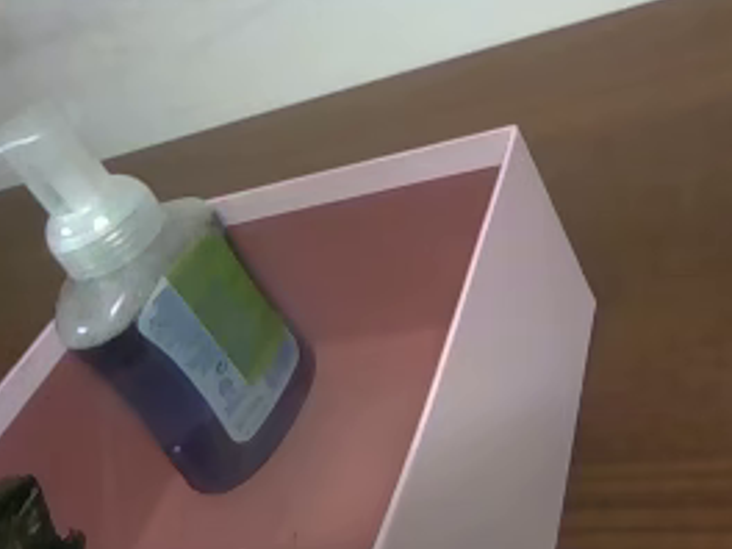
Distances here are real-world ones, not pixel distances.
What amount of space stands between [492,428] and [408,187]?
0.12 meters

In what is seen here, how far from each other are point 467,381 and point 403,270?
0.14m

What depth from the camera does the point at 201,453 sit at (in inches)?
15.28

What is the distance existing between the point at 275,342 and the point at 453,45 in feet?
1.10

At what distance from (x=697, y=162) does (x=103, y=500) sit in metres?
0.30

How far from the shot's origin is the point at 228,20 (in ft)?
2.31

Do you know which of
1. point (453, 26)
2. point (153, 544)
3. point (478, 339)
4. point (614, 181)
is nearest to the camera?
point (478, 339)

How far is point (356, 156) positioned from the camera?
60.7 centimetres

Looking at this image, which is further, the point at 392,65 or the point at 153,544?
the point at 392,65

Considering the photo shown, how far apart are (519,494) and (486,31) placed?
1.437 ft

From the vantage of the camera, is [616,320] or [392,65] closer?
[616,320]

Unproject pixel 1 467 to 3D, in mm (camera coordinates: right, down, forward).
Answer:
(-129, 68, 350)

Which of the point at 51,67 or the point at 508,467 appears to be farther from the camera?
the point at 51,67

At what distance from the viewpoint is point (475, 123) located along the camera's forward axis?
1.846ft

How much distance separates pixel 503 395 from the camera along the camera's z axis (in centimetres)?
27.9

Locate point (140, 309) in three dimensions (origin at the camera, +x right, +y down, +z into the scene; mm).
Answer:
(-83, 12, 354)

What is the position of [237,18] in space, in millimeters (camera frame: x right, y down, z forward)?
(-98, -199, 699)

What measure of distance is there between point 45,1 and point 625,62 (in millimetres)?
474

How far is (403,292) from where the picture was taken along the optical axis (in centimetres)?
40.5

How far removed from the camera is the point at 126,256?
35.2 centimetres

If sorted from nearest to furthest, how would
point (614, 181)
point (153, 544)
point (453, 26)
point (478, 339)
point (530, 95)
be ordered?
point (478, 339)
point (153, 544)
point (614, 181)
point (530, 95)
point (453, 26)

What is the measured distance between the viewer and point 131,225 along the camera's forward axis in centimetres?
35.2

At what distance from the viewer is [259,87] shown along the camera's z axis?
0.74m
